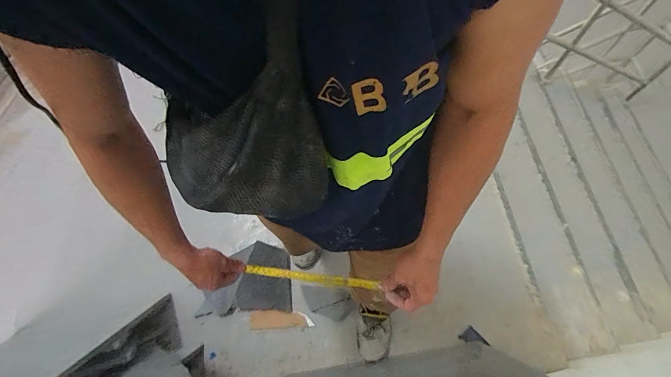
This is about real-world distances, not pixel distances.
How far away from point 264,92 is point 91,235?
5.359 ft

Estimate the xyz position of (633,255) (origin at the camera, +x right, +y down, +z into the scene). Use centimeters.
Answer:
(153.2, 34.6, 176.4)

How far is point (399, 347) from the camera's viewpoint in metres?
1.189

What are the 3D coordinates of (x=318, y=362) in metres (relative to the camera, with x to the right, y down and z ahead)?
(-0.057, 0.592, 1.169)

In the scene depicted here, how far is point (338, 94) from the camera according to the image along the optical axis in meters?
0.260

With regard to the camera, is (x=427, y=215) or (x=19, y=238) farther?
(x=19, y=238)

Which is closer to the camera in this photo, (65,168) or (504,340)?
(504,340)

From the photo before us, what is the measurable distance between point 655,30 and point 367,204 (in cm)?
263.2

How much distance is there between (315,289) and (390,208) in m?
0.824

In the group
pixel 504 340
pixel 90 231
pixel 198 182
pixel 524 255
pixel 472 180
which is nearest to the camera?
pixel 198 182

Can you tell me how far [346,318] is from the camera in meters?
1.227

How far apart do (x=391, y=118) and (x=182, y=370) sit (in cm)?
110.9

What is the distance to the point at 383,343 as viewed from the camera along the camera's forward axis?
3.939 feet

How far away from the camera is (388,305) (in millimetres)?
1132

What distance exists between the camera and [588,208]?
1.698 m

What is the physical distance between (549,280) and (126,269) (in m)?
1.784

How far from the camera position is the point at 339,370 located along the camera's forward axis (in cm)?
115.1

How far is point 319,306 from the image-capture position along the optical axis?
123.9 centimetres

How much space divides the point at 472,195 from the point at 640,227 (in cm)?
198.6

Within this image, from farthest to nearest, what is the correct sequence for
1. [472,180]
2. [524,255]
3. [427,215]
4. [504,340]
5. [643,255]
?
[643,255] > [524,255] > [504,340] > [427,215] > [472,180]

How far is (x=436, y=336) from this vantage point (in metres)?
1.201

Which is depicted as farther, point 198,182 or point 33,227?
point 33,227

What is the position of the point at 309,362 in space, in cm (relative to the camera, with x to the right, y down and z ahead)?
(-8.7, 59.2, 117.0)
